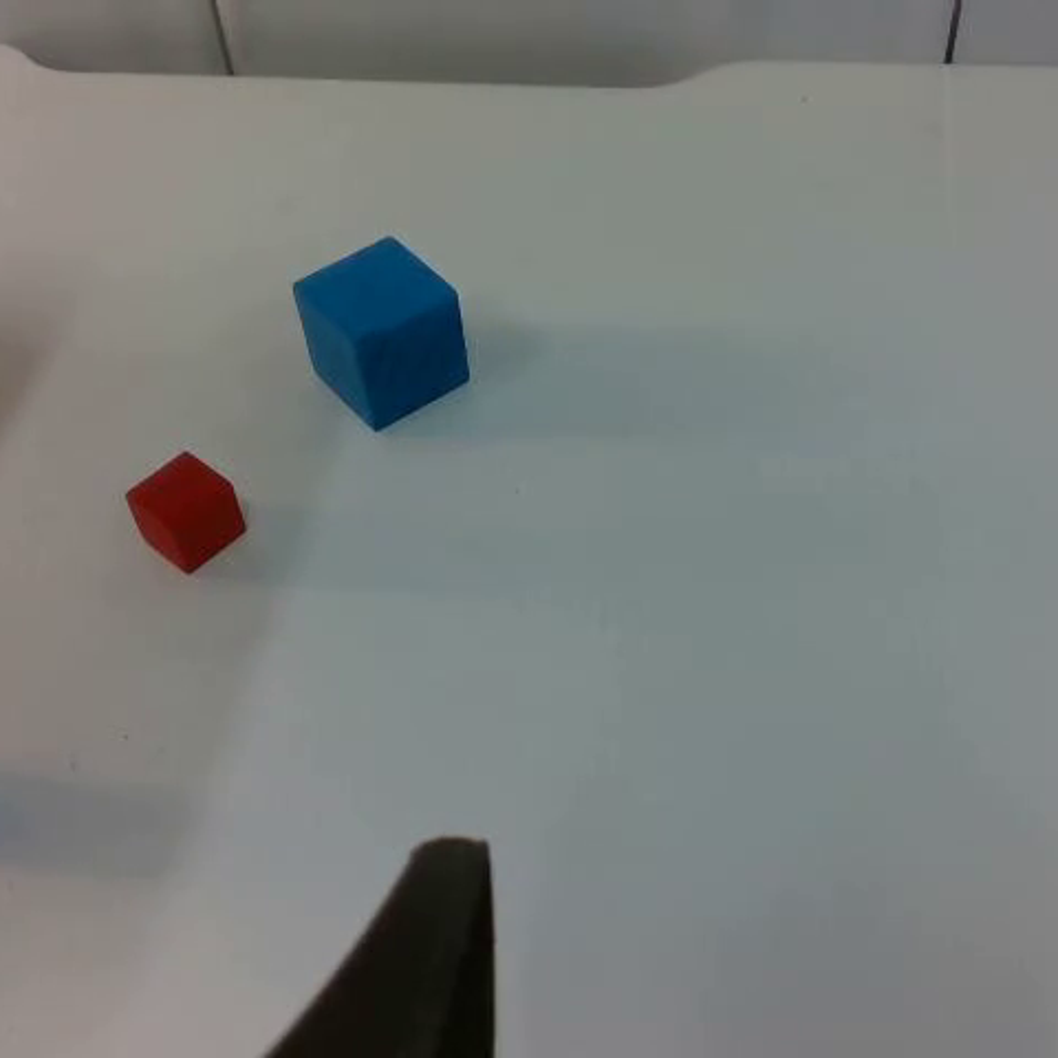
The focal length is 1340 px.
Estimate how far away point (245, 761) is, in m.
0.46
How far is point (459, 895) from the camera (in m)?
0.10
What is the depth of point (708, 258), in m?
0.62
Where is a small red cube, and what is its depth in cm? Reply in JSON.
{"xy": [186, 508], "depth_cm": 49.7}
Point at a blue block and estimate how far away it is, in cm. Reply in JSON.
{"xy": [382, 320], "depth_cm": 52.5}
